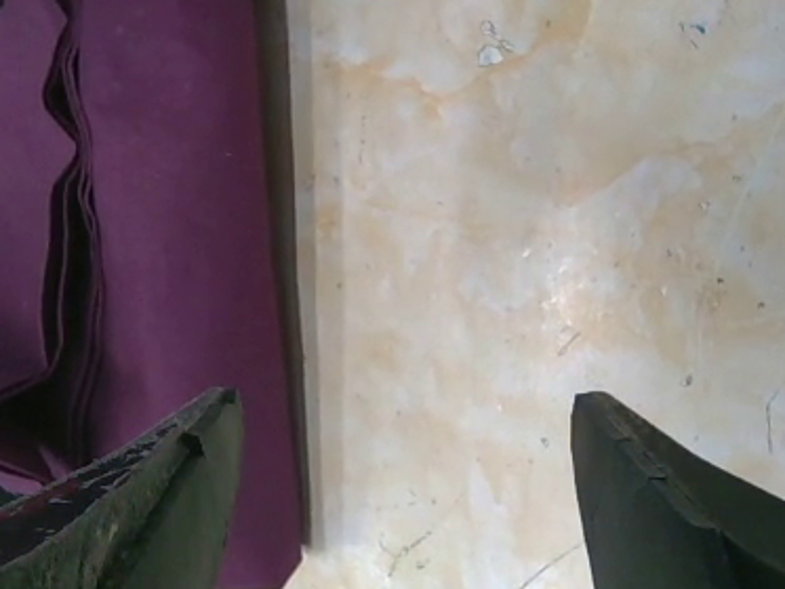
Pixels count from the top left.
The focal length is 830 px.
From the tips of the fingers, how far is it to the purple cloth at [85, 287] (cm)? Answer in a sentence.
I'd put it at 17.8 centimeters.
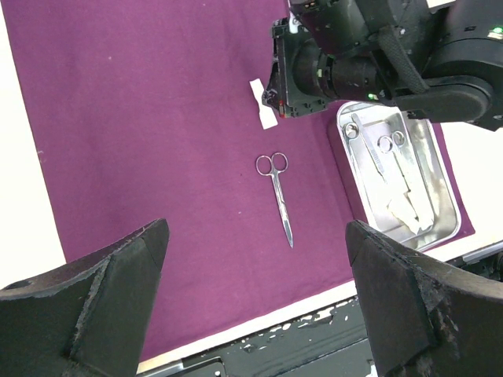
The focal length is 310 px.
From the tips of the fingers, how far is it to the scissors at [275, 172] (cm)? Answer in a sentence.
I'd put it at 30.2 centimeters.
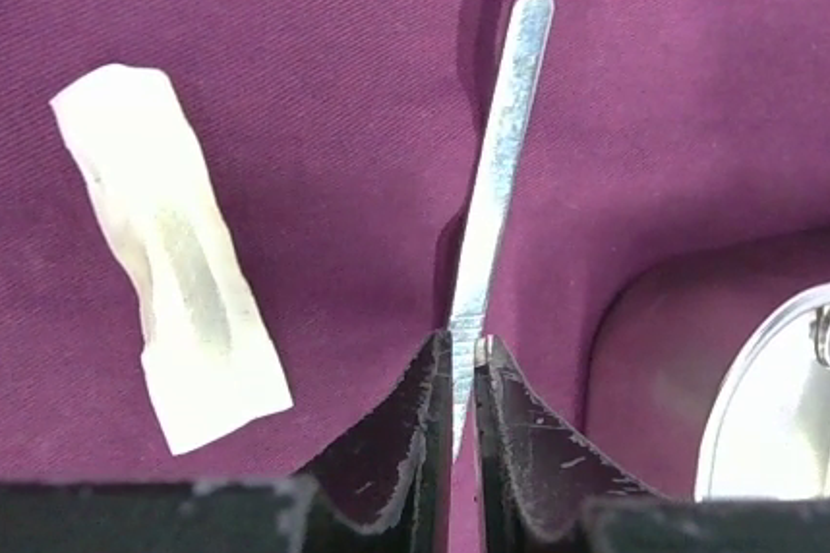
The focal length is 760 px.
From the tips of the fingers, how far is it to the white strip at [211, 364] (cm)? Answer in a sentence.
I'd put it at 4.8 centimeters.
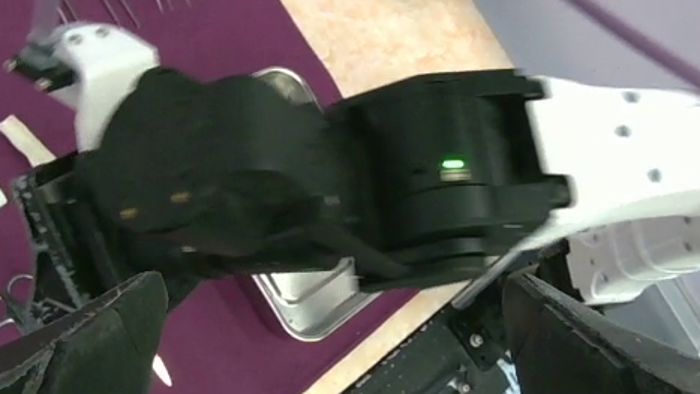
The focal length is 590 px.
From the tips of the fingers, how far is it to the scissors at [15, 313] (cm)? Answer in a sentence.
I'd put it at 37.4 centimeters.
